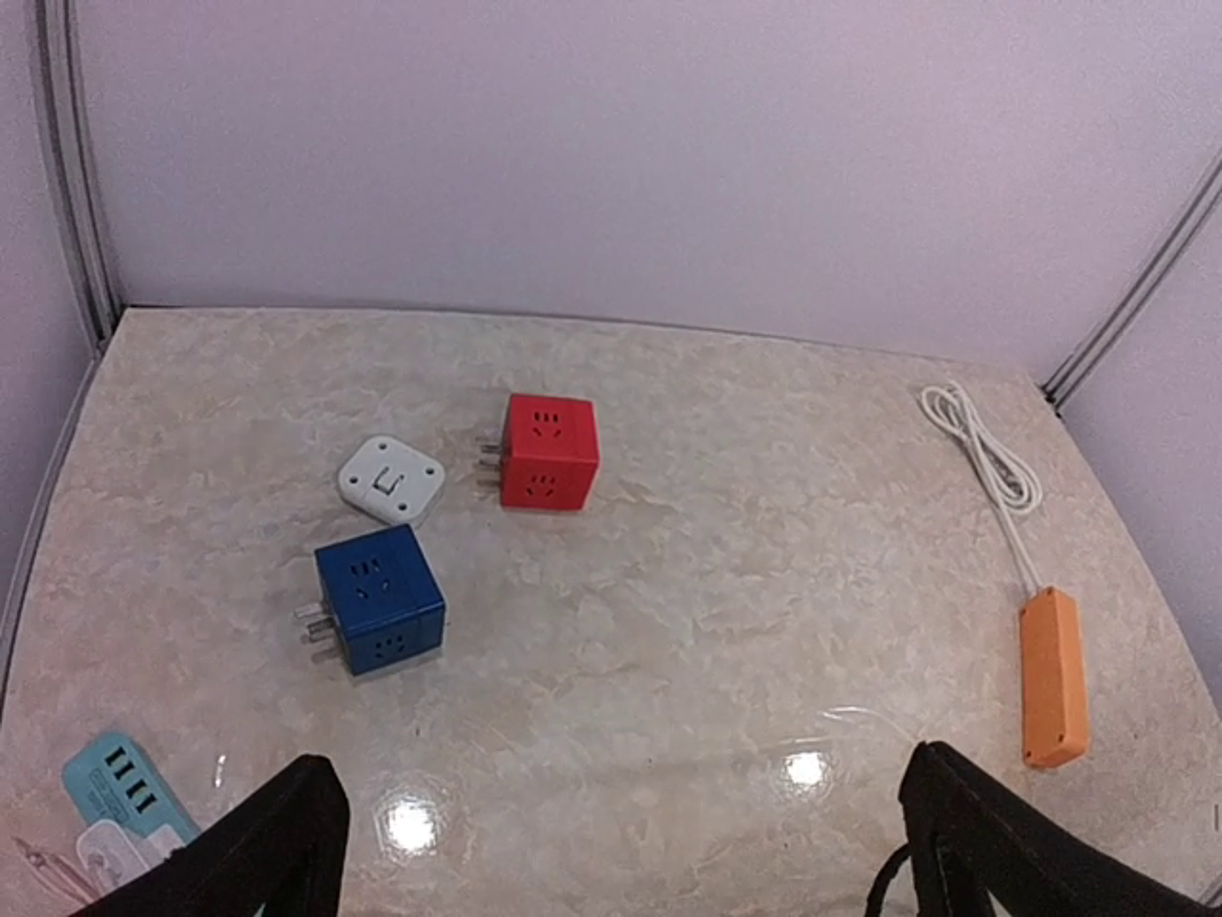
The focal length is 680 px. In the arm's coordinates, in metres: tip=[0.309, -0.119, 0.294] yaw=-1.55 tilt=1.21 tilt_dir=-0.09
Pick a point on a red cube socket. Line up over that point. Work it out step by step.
Red cube socket: at (548, 451)
Where the gripper would land: (467, 906)
Offset right in the picture ≈ 0.022 m
Offset up in the picture ≈ 0.273 m
Picture right, in the arm's axes = (cos(yaw), sin(yaw)) = (cos(-1.55), sin(-1.55)) = (0.021, -1.000)
Picture up, in the arm's axes = (-sin(yaw), cos(yaw)) = (1.000, 0.021)
Move = offset right × picture right + offset up × picture up = 0.022 × (0.021, -1.000) + 0.273 × (1.000, 0.021) = (0.273, -0.016) m
New position = tip + move = (0.309, -0.119) + (0.273, -0.016) = (0.582, -0.135) m
Length of the move = √(0.273² + (-0.016)²) = 0.273 m
Already lined up (within 0.02 m)? 0.273 ≥ 0.02, so no
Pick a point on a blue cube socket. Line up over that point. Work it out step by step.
Blue cube socket: at (379, 602)
Where the gripper would land: (467, 906)
Offset right in the picture ≈ -0.065 m
Offset up in the picture ≈ 0.146 m
Picture right, in the arm's axes = (cos(yaw), sin(yaw)) = (cos(-1.55), sin(-1.55)) = (0.021, -1.000)
Picture up, in the arm's axes = (-sin(yaw), cos(yaw)) = (1.000, 0.021)
Move = offset right × picture right + offset up × picture up = -0.065 × (0.021, -1.000) + 0.146 × (1.000, 0.021) = (0.145, 0.068) m
New position = tip + move = (0.309, -0.119) + (0.145, 0.068) = (0.454, -0.051) m
Length of the move = √(0.145² + 0.068²) = 0.160 m
Already lined up (within 0.02 m)? 0.160 ≥ 0.02, so no
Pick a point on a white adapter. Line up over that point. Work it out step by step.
White adapter: at (392, 480)
Where the gripper would land: (467, 906)
Offset right in the picture ≈ -0.079 m
Offset up in the picture ≈ 0.262 m
Picture right, in the arm's axes = (cos(yaw), sin(yaw)) = (cos(-1.55), sin(-1.55)) = (0.021, -1.000)
Picture up, in the arm's axes = (-sin(yaw), cos(yaw)) = (1.000, 0.021)
Move = offset right × picture right + offset up × picture up = -0.079 × (0.021, -1.000) + 0.262 × (1.000, 0.021) = (0.260, 0.085) m
New position = tip + move = (0.309, -0.119) + (0.260, 0.085) = (0.569, -0.034) m
Length of the move = √(0.260² + 0.085²) = 0.274 m
Already lined up (within 0.02 m)? 0.274 ≥ 0.02, so no
